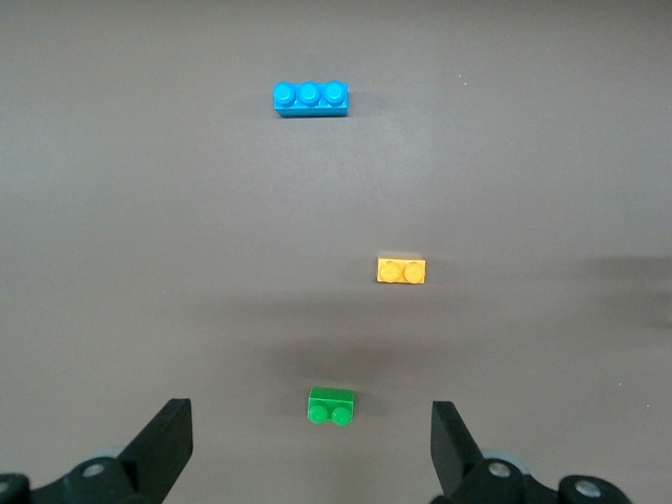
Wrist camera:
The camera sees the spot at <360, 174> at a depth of 56.2cm.
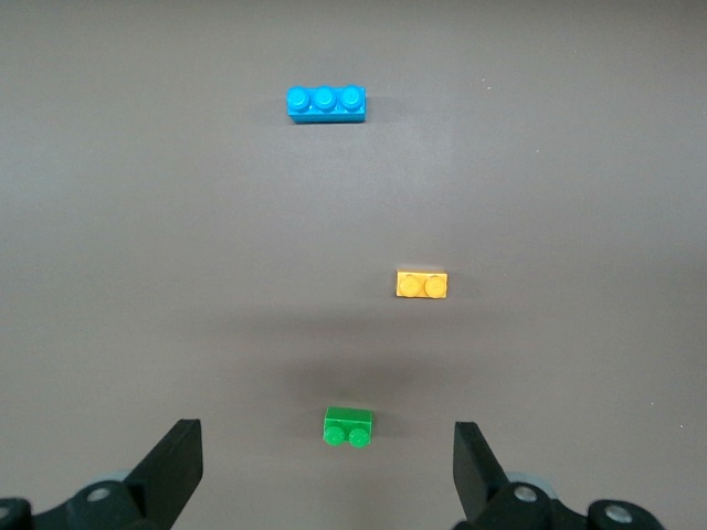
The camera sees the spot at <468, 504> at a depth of 13.1cm.
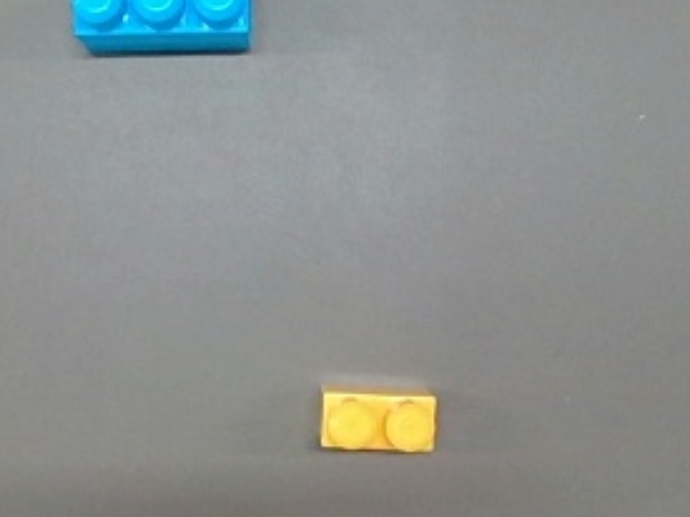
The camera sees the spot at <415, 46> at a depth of 57.9cm.
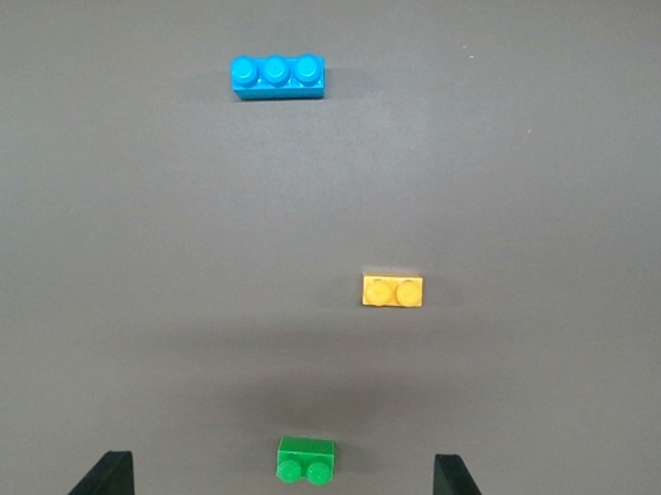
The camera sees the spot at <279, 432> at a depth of 58.9cm.
